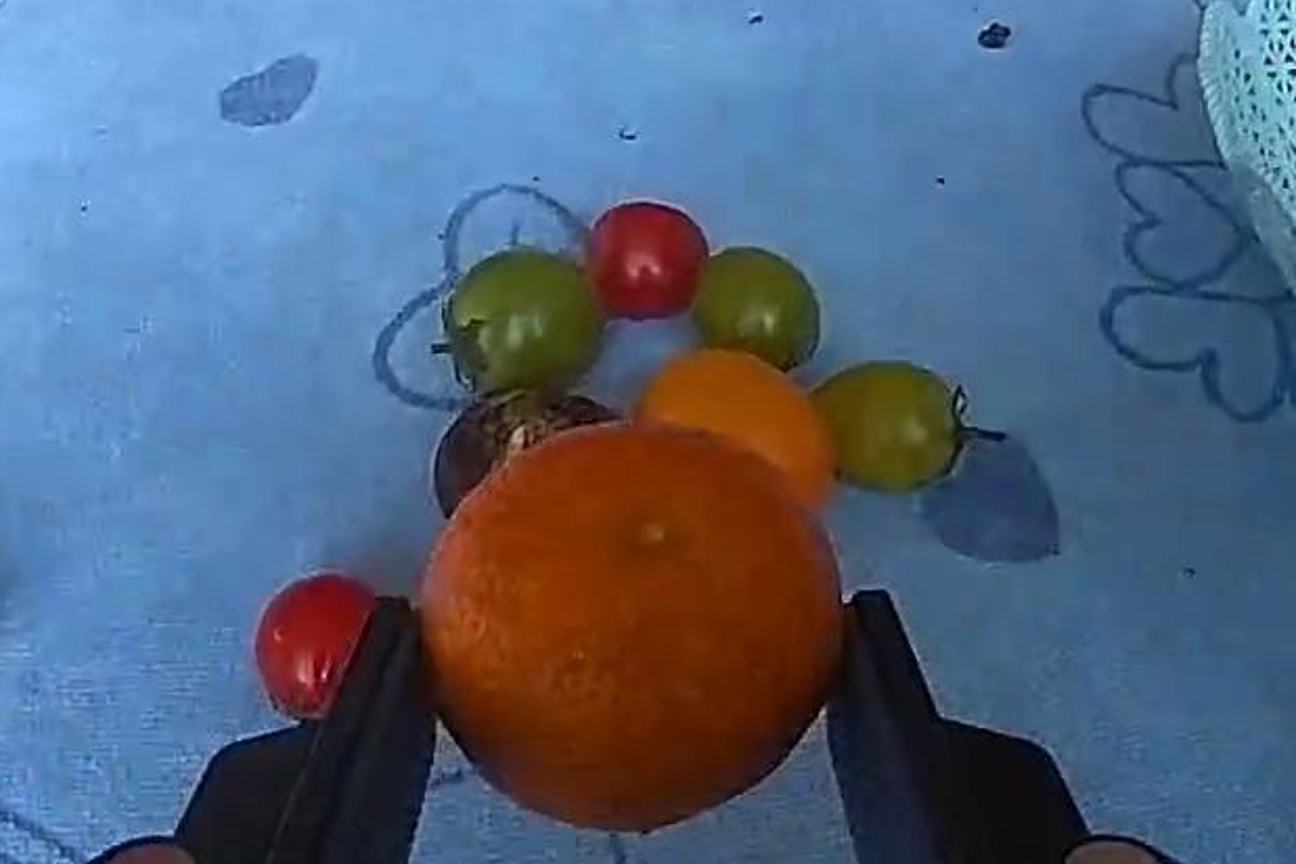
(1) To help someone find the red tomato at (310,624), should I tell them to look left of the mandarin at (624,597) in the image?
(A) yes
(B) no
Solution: A
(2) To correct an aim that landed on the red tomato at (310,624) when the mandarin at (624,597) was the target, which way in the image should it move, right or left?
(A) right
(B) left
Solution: A
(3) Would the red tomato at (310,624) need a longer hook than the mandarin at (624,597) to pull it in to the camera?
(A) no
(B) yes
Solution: B
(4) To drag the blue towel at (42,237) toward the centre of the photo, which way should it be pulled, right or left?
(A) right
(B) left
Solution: A
